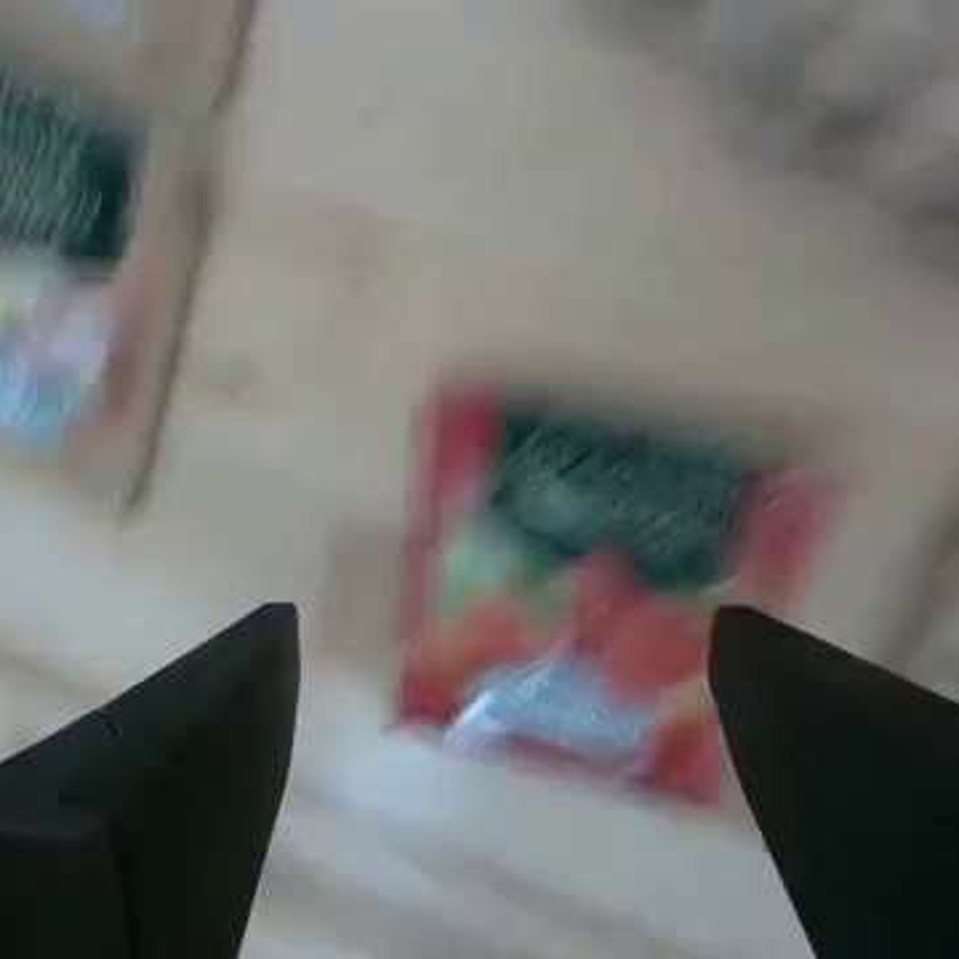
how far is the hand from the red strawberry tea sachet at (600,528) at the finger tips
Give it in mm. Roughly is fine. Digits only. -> 43
